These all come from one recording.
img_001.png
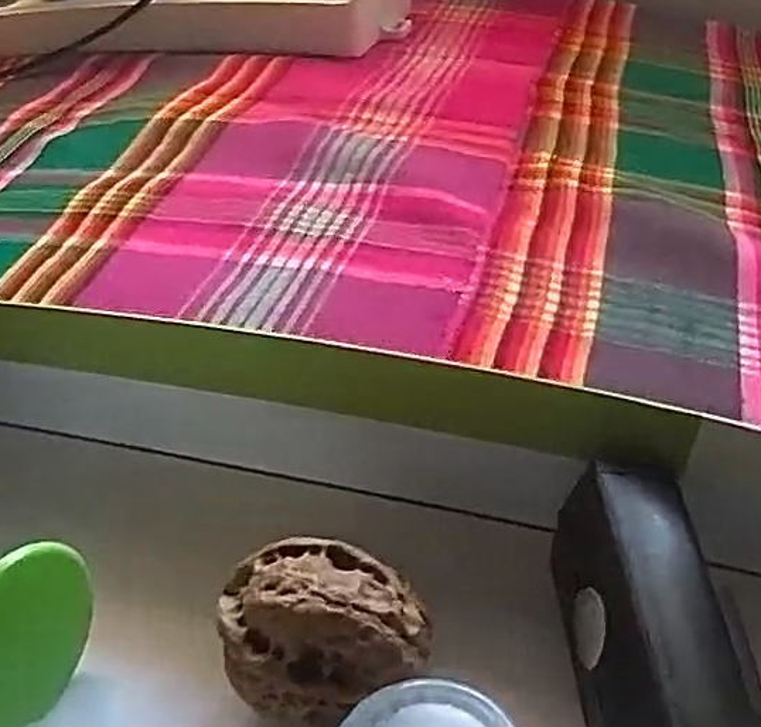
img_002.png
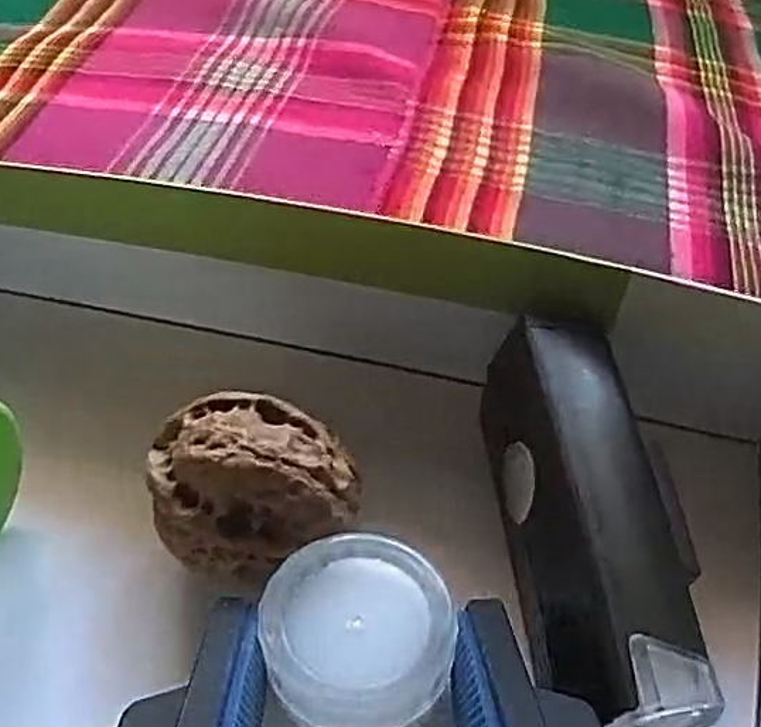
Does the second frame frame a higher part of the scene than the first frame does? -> no
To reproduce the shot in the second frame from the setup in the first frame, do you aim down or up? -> down
